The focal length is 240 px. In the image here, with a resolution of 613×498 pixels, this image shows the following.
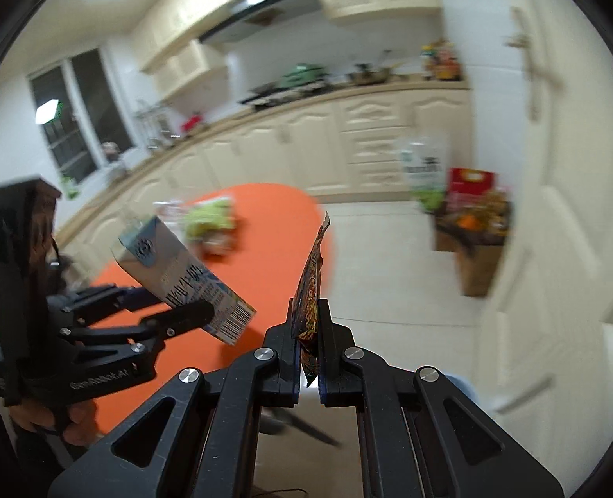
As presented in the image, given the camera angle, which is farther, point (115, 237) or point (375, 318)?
point (115, 237)

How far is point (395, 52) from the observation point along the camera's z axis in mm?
1238

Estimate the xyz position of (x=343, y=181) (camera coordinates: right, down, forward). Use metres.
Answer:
(0.258, -0.463, 1.612)

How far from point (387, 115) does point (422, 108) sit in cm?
21.9

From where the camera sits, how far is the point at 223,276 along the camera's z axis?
28.3 centimetres

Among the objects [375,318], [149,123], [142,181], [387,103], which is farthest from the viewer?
[149,123]

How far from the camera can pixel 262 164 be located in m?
1.730

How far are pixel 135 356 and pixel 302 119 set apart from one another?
5.164 ft

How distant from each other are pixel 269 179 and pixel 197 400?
1.851m

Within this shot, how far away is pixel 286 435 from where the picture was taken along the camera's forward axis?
68.6 centimetres

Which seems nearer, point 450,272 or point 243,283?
point 243,283

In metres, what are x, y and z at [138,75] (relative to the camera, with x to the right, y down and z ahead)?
(-1.701, -1.743, 1.495)

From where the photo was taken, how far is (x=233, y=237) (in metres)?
0.346

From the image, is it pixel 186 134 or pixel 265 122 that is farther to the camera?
pixel 186 134

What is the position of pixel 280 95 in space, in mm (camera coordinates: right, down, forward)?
(-187, -1083, 1457)

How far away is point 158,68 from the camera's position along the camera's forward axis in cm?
153.9

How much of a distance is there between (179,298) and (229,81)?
234.7cm

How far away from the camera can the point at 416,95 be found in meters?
1.044

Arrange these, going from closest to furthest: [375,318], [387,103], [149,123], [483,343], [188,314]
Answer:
[188,314] < [483,343] < [375,318] < [387,103] < [149,123]

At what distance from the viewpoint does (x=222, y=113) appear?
200.6cm

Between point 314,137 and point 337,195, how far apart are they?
45.0 cm

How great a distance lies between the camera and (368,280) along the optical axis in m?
1.136

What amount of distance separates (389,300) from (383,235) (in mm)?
450
